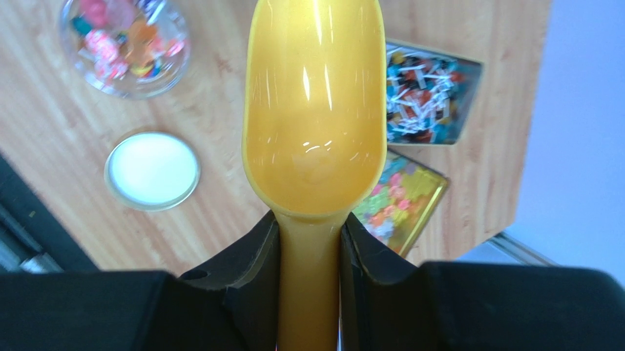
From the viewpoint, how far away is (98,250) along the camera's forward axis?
1.095 ft

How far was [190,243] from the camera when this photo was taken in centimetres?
37.8

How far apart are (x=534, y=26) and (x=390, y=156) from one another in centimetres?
30.7

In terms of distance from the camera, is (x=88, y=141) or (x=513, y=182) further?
(x=513, y=182)

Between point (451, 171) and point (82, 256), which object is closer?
point (82, 256)

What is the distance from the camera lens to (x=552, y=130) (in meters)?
0.546

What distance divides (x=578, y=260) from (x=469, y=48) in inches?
18.99

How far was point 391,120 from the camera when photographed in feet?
1.323

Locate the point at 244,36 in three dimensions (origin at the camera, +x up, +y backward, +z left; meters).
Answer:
(0.136, -0.309, 0.063)

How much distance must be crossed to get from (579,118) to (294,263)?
599 millimetres

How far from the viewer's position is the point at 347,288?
82 mm

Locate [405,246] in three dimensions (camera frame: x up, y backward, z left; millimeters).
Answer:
(-114, -497, -153)

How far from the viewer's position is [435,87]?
41.9 centimetres

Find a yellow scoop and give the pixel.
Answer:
(315,109)

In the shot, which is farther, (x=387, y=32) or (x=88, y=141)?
(x=387, y=32)

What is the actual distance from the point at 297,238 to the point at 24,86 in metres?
0.283

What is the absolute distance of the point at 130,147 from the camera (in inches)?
11.99

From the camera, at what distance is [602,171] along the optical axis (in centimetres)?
50.2
